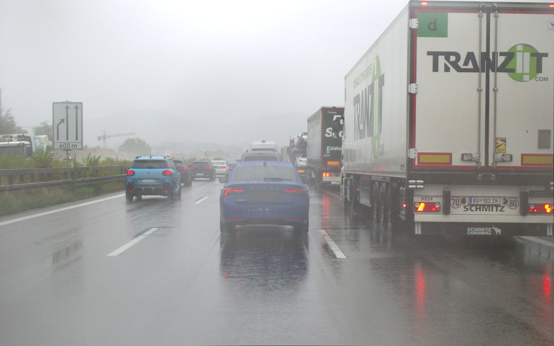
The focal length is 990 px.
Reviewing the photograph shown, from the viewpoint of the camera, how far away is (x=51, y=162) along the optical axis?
34.0m

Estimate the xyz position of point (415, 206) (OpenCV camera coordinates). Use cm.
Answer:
(227, 60, 1601)

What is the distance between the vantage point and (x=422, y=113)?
1571cm

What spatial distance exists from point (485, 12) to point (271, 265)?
6076 mm

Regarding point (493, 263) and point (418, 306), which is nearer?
point (418, 306)

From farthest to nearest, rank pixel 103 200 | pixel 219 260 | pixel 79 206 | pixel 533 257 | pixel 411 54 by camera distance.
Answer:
pixel 533 257 → pixel 103 200 → pixel 79 206 → pixel 219 260 → pixel 411 54

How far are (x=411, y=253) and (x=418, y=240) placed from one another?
0.78 feet

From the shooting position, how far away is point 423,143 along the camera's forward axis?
15.9m

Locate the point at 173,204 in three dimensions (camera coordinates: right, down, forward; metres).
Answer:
(-3.53, 1.22, 34.43)

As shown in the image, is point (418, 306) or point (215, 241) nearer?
point (418, 306)

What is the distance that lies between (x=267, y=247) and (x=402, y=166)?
364 centimetres

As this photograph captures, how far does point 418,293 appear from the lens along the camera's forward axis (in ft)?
52.0

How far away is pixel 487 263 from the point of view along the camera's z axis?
131 feet

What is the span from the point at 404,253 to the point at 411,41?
11.1ft

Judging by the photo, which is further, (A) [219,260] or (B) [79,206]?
(B) [79,206]

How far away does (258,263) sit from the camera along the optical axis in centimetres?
1849

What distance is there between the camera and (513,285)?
3972 cm

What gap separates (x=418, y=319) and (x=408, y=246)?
3.83 feet

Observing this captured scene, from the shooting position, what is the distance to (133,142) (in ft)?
138

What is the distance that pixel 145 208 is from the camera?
139ft

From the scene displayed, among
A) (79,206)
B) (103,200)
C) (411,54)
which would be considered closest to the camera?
(411,54)

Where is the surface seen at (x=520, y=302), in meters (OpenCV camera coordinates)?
(9.81, 5.28, 39.58)

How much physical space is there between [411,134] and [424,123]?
27cm
